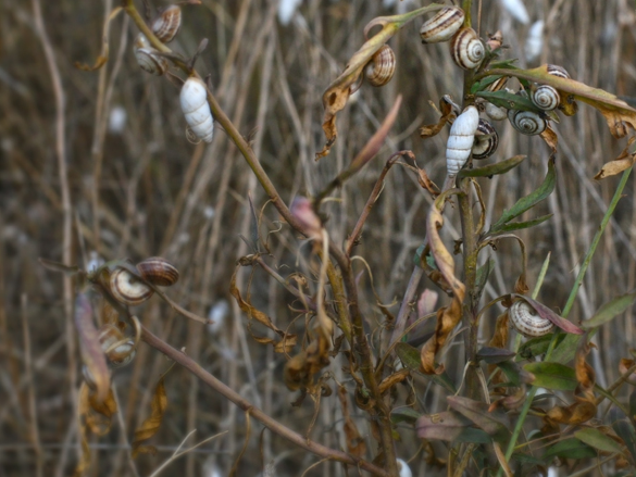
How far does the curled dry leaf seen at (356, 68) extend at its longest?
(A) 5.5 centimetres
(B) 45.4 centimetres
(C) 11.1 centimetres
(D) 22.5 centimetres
A

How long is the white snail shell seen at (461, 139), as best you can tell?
2.2 centimetres

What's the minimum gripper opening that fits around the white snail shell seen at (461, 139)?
0.7 centimetres

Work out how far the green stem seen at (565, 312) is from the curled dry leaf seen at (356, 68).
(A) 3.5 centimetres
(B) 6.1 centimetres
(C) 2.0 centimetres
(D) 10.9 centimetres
D

